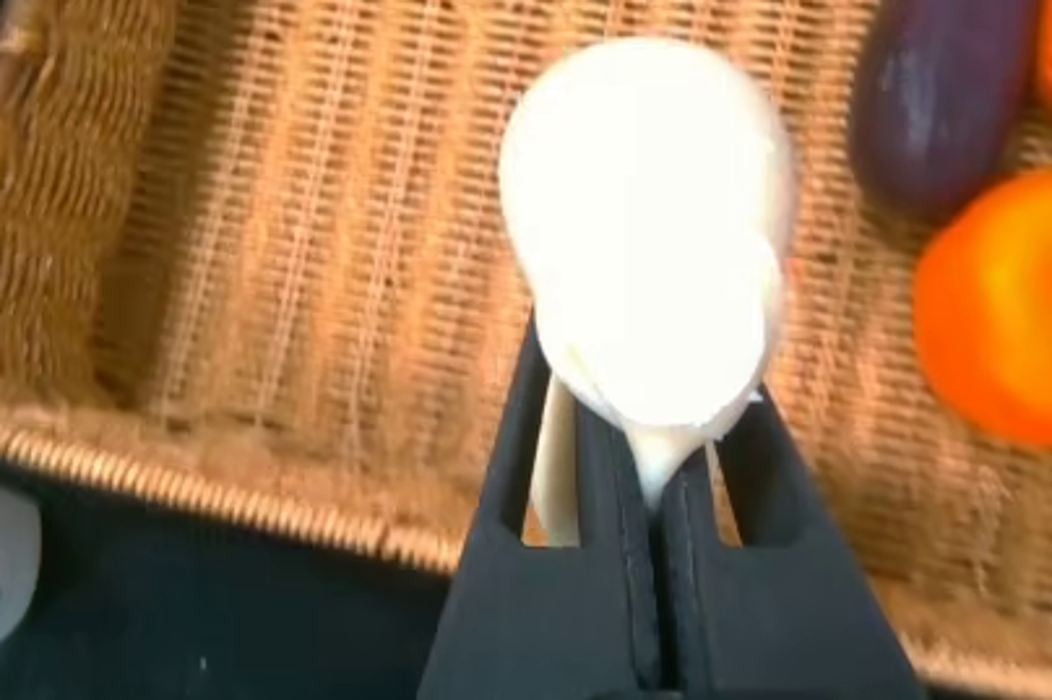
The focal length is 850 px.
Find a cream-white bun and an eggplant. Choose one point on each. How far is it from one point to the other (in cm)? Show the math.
Cream-white bun: pixel (647, 232), depth ~ 7.8 cm
Eggplant: pixel (954, 22), depth ~ 22.7 cm
Difference across the image ~ 12.2 cm
Depth difference = 22.7 - 7.8 = 14.9 cm
Straight-line distance = sqrt(difference across the image**2 + depth difference**2) = sqrt(12.2**2 + 14.9**2) = 19.3 cm
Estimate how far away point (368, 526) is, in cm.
20.1
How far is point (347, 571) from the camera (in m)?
0.27
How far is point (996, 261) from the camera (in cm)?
21.0
